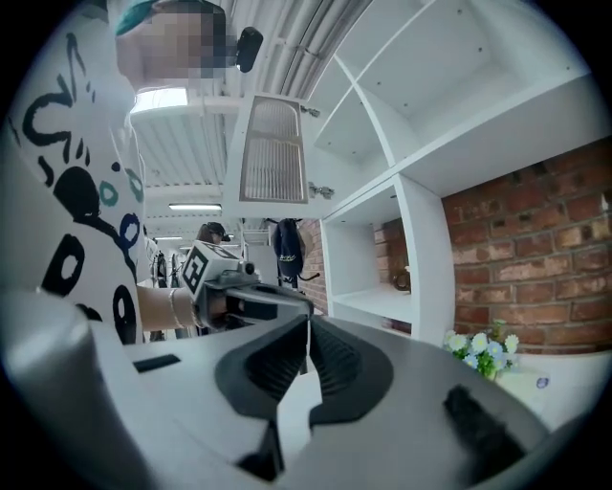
Question: So how far is the surface at (275, 165) from the surface at (244, 204) (millimeters)?
Answer: 181 mm

Question: What's the distance from my viewpoint to the surface at (244, 204) (millimeters)?
Answer: 391 mm

Question: From the camera, how far is the surface at (196, 267) (millimeters)?
Answer: 161 mm

Question: For the log: distance between the surface at (226, 175) and the surface at (387, 153) (millimeters)?
Answer: 433 mm

Question: Checking: how far is the surface at (275, 165) from my camera right now (millimeters)?
Answer: 450 mm

